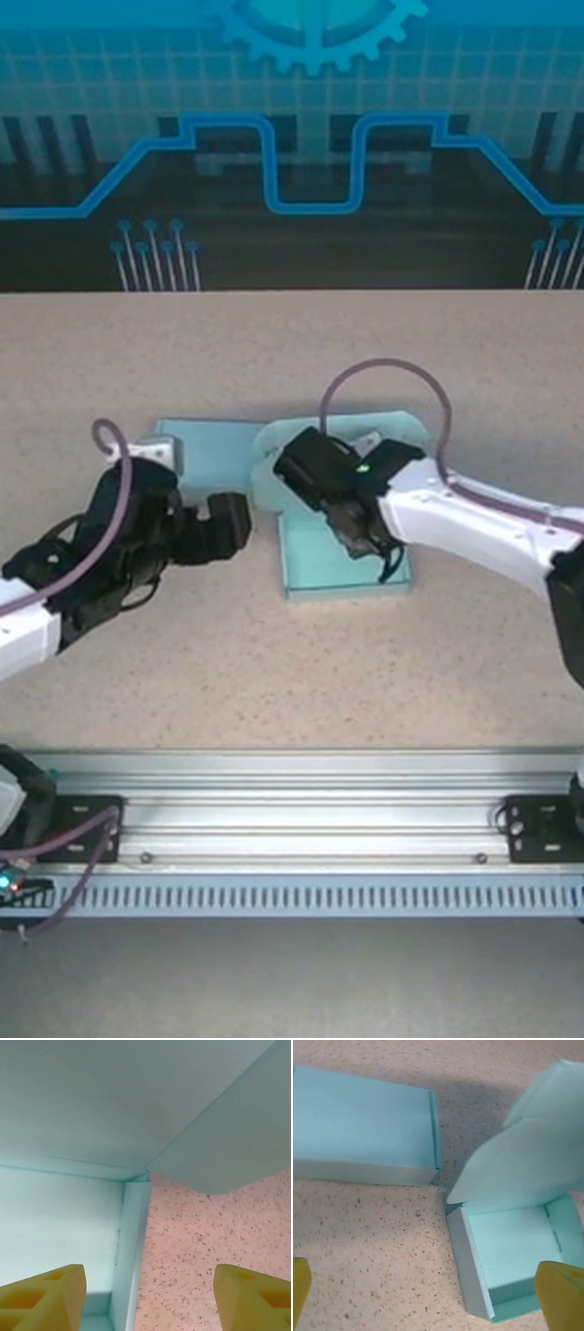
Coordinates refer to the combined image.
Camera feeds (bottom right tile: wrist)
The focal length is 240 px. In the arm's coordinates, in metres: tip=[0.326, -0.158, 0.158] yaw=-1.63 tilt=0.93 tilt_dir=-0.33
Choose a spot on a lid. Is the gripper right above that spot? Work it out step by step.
Lid: at (534, 1155)
Going straight down, the gripper lands at: (371, 1280)
Offset right in the picture ≈ 0.113 m
Offset up in the picture ≈ 0.096 m
Picture right, in the arm's axes = (cos(yaw), sin(yaw)) = (cos(-1.63), sin(-1.63)) = (-0.059, -0.998)
Picture up, in the arm's axes = (-sin(yaw), cos(yaw)) = (0.998, -0.059)
Move = offset right × picture right + offset up × picture up = 0.113 × (-0.059, -0.998) + 0.096 × (0.998, -0.059) = (0.089, -0.118) m
New position = tip + move = (0.326, -0.158) + (0.089, -0.118) = (0.415, -0.276) m
Length of the move = √(0.089² + (-0.118)²) = 0.148 m
Lined up (within 0.02 m)? 0.148 ≥ 0.02, so no
